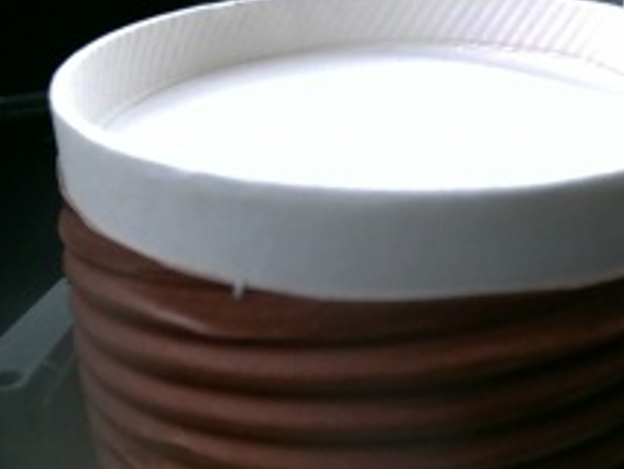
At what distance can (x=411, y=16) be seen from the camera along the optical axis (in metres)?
0.102

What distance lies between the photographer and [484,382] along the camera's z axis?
5.1cm

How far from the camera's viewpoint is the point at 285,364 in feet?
0.169

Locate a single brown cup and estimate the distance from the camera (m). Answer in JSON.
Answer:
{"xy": [396, 391], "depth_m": 0.051}

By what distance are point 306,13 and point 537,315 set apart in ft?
0.221

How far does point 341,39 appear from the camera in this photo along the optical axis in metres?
0.104

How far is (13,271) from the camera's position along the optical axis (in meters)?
1.270

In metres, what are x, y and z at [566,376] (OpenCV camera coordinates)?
(0.021, 0.012, 0.053)

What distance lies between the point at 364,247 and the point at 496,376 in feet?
0.051

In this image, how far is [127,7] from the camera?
134.9cm

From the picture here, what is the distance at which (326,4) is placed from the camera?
102mm

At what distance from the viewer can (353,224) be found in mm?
48

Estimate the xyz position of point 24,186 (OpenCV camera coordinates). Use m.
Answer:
(-0.570, -0.096, 1.266)

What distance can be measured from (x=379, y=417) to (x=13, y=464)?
0.043 meters
